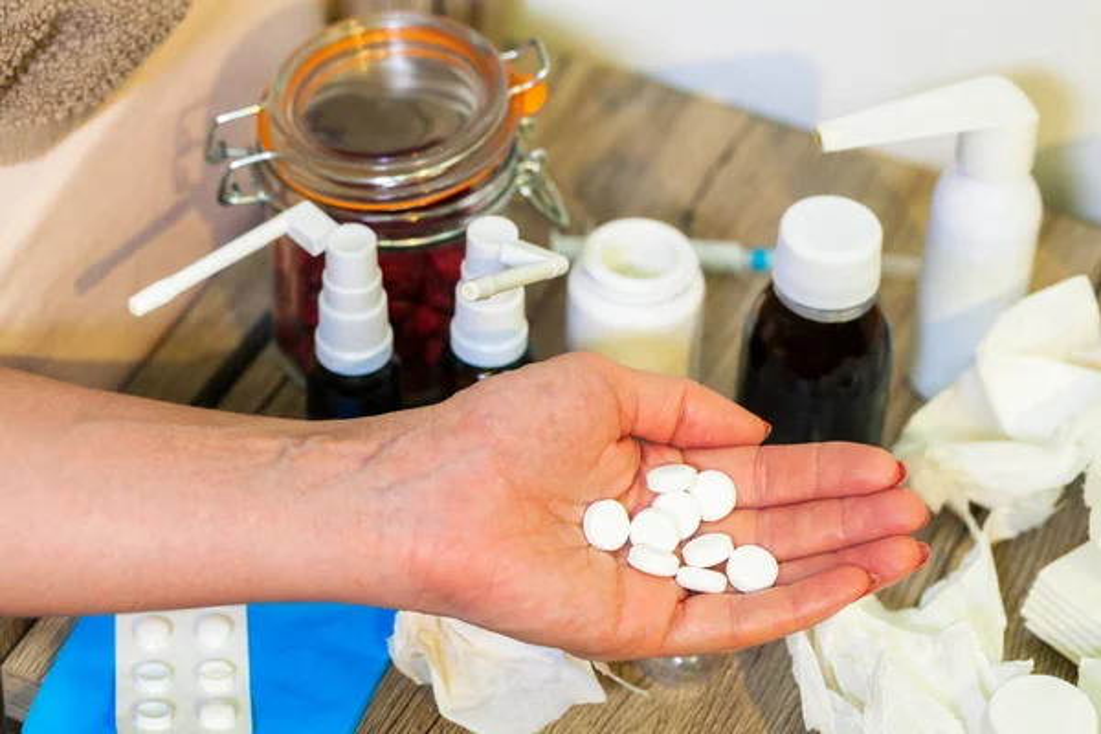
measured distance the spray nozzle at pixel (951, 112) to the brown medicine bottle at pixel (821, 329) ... 9.9 cm
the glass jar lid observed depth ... 95.4 cm
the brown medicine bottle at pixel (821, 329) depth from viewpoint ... 91.1 cm
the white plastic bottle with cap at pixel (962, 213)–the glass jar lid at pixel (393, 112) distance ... 23.2 cm
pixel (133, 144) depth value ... 96.0 cm
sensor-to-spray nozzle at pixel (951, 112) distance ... 91.5 cm
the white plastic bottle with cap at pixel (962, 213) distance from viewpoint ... 93.9 cm
